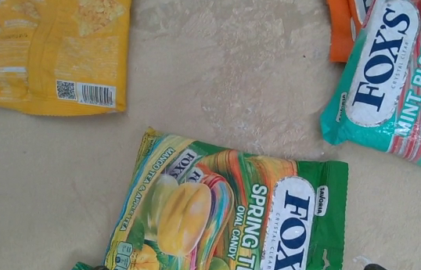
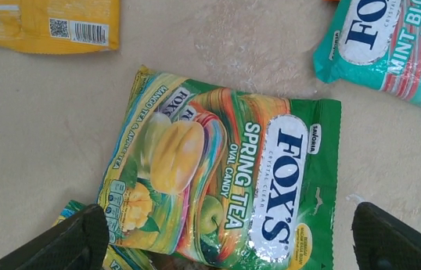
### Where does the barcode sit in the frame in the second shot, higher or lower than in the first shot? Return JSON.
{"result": "higher"}

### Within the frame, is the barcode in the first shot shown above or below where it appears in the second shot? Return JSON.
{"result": "below"}

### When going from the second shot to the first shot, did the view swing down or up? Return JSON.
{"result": "up"}

